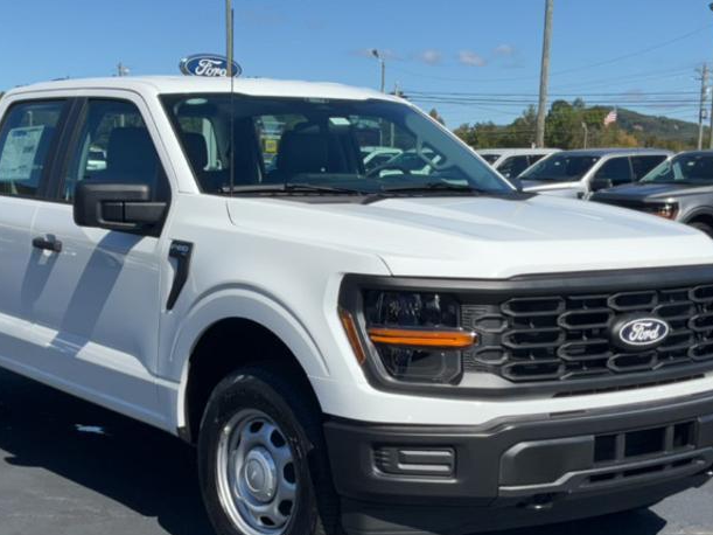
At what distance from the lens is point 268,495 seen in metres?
4.86

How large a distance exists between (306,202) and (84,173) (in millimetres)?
1493

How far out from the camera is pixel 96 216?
5.19m

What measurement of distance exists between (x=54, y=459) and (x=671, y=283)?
3648 mm

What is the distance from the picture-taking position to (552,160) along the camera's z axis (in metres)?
22.5

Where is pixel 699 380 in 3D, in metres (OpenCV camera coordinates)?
(1.33, 0.44, 4.87)

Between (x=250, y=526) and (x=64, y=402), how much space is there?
3644mm

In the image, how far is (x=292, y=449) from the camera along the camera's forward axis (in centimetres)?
461

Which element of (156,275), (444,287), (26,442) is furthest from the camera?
(26,442)

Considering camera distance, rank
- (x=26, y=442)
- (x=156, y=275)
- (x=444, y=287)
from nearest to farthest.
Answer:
(x=444, y=287)
(x=156, y=275)
(x=26, y=442)

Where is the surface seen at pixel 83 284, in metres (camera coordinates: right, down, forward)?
(-1.30, 0.08, 5.82)

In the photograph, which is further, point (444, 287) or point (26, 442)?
point (26, 442)

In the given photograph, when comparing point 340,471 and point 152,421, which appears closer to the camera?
point 340,471

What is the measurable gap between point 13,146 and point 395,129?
2.17 m

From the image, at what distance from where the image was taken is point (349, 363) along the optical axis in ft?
14.2

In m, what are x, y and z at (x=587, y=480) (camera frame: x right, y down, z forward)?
(0.82, 0.76, 4.42)

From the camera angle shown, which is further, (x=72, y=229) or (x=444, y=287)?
(x=72, y=229)

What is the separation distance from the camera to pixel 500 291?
427 cm

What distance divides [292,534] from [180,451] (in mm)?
2448

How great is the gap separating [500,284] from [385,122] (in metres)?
2.22

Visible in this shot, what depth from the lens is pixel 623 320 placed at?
4576mm

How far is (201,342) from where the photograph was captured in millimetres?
5124

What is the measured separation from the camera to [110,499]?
19.7 feet
